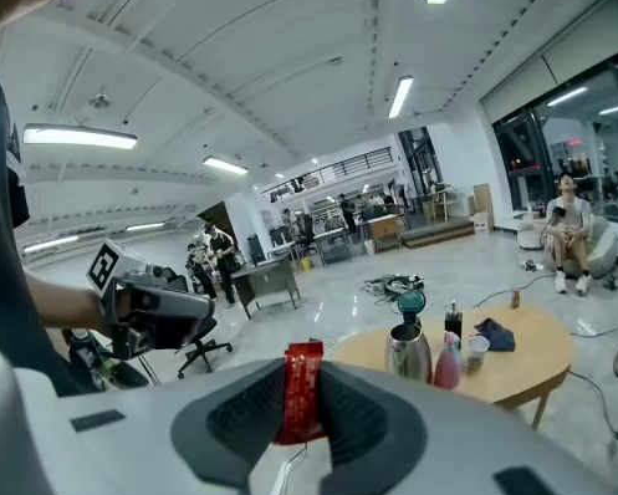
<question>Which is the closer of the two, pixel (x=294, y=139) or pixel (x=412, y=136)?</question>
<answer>Pixel (x=294, y=139)</answer>
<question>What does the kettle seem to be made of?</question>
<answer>Its body looks like shiny metal.</answer>
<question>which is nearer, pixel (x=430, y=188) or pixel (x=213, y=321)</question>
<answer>Pixel (x=213, y=321)</answer>
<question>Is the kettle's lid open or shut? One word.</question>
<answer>Open</answer>
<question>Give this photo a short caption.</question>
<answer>Gripper holding a red packet in a workshop</answer>
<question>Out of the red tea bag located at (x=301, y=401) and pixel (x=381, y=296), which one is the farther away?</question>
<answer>Pixel (x=381, y=296)</answer>
